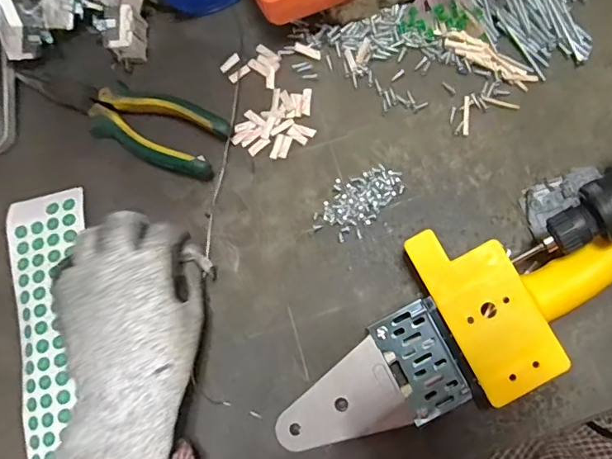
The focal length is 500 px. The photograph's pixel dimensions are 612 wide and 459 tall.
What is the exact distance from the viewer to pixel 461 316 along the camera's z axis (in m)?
0.326

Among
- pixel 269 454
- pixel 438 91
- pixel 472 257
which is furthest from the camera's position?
pixel 438 91

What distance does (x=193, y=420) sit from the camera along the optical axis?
14.95 inches

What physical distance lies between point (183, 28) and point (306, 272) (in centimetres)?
24.1

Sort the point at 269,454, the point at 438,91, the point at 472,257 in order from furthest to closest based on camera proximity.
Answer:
the point at 438,91 → the point at 269,454 → the point at 472,257

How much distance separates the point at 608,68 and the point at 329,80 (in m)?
0.234

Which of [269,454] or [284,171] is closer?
[269,454]

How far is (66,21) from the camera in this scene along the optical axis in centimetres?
44.8

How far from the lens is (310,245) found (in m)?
0.394

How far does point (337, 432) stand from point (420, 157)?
21.9 centimetres

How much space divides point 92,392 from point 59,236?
0.495 feet

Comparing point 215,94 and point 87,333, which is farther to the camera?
point 215,94

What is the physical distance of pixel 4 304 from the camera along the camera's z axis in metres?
0.421

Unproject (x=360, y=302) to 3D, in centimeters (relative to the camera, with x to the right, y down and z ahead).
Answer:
(4.3, 5.6, 38.0)

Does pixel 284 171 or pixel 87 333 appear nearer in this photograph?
pixel 87 333

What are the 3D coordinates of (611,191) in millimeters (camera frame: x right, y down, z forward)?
(190, -24, 285)

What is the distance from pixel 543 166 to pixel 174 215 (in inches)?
11.67

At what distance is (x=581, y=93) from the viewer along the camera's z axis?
38.4 cm

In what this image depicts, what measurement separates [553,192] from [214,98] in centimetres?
28.6

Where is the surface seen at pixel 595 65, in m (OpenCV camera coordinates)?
(0.242, -0.138, 0.385)

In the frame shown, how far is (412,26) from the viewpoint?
0.412 meters

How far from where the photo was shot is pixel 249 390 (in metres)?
0.378

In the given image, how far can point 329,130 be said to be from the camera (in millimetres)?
413
